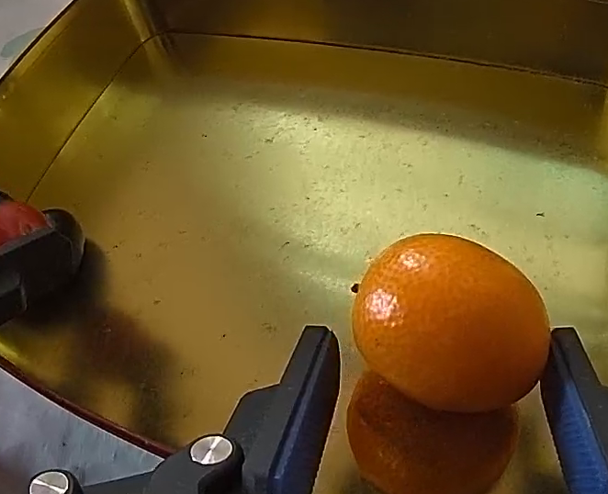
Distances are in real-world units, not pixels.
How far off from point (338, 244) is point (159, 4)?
0.16m

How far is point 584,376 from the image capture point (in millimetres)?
92

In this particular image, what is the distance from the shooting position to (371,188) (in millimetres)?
193

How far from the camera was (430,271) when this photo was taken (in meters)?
0.10

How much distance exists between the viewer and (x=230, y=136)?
0.22 m

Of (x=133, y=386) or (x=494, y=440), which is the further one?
(x=133, y=386)

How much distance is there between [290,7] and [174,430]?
171 millimetres

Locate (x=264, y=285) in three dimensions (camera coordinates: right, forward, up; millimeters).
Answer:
(-13, 183, -12)

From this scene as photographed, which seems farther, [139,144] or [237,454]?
[139,144]

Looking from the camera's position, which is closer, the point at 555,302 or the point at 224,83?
the point at 555,302

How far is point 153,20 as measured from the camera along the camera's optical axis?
0.26 metres

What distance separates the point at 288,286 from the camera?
180mm

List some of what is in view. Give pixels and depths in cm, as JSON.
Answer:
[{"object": "orange", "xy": [450, 322], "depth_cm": 9.9}]

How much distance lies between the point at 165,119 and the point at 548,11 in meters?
0.16

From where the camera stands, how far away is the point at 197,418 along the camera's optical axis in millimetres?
164

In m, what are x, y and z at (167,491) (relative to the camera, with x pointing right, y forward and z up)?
(-0.021, 0.075, -0.035)

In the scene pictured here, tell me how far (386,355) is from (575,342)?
0.125 ft

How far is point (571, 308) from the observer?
0.503 ft
